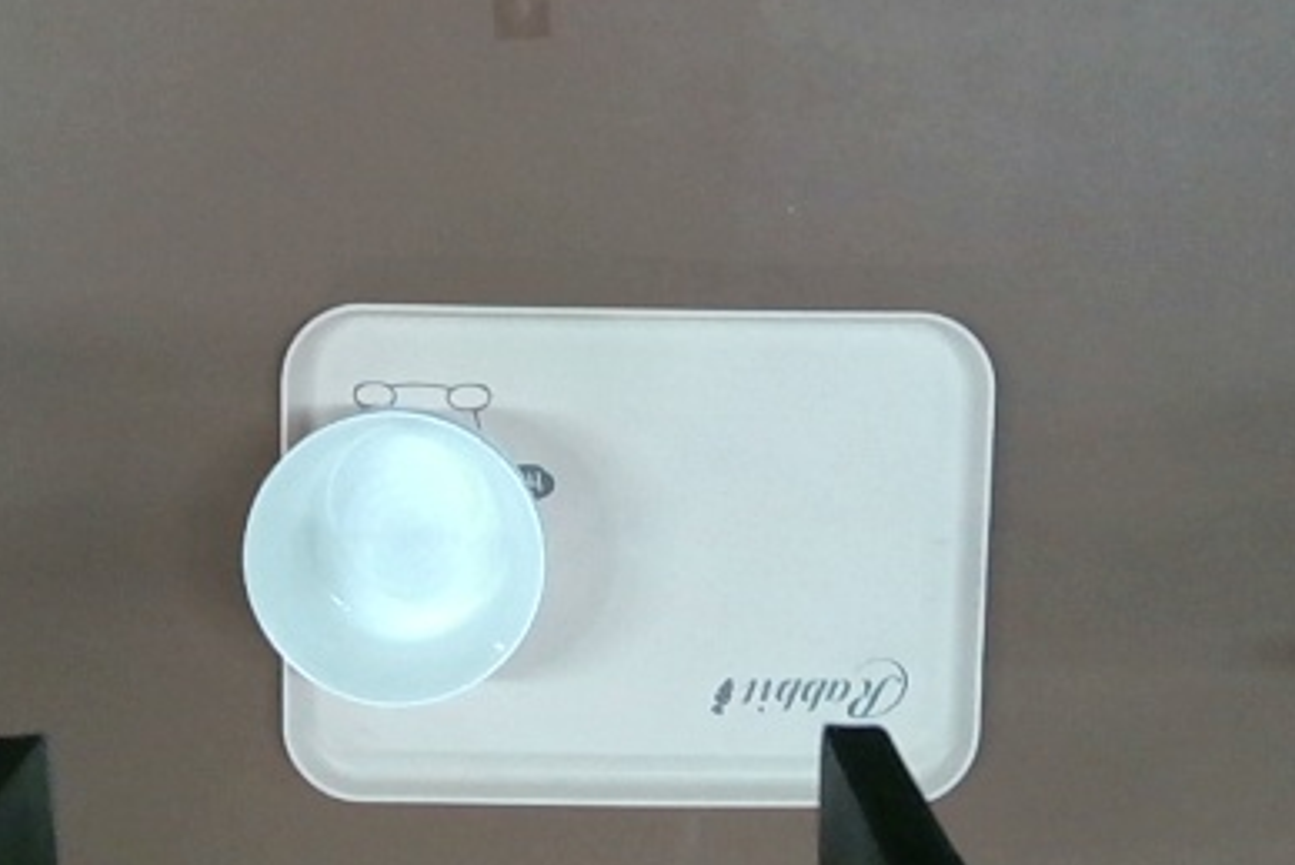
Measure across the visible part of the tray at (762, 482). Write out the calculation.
Actual span ≈ 21.8 cm
Edge pixels: (629, 802), (639, 311)
Apparent span = sqrt((639 - 629)^2 + (802 - 311)^2) = 491 px
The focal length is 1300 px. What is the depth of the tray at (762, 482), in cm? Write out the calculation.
Depth = focal length * actual span / apparent span = 1300 * 21.8 / 491 = 57.7 cm
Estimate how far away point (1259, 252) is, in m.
0.557
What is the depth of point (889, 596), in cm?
56.6
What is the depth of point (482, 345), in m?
0.559
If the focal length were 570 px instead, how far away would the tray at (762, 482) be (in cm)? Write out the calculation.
Depth = focal length * actual span / apparent span = 570 * 21.8 / 491 = 25.3 cm
